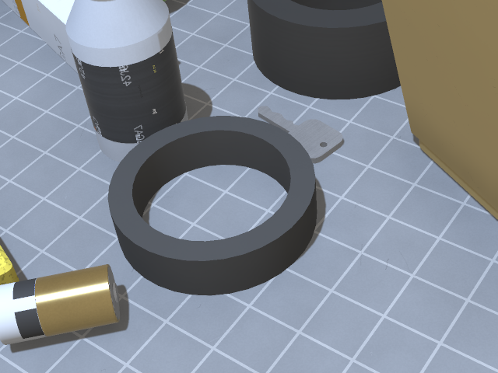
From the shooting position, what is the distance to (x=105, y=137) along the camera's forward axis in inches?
16.89

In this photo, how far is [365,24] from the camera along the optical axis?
427 millimetres

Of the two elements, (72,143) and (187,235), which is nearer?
(187,235)

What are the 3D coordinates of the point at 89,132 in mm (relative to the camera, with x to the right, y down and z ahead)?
(-90, -31, 459)

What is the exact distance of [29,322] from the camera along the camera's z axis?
34.1 cm

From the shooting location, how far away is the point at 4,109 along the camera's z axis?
1.580 ft

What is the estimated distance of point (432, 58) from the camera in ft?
1.129

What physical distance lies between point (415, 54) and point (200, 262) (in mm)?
132

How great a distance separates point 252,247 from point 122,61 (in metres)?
0.113

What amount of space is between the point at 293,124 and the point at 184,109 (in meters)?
0.060

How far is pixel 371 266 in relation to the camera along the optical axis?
37.0 centimetres

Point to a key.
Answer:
[307, 134]

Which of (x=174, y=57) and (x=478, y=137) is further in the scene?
(x=174, y=57)

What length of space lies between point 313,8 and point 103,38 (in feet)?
0.403

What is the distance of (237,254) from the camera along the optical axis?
351 mm

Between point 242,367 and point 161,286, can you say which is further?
point 161,286

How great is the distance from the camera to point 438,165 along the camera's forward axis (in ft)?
1.360

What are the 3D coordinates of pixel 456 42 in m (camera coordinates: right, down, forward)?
(0.081, -0.056, 0.315)
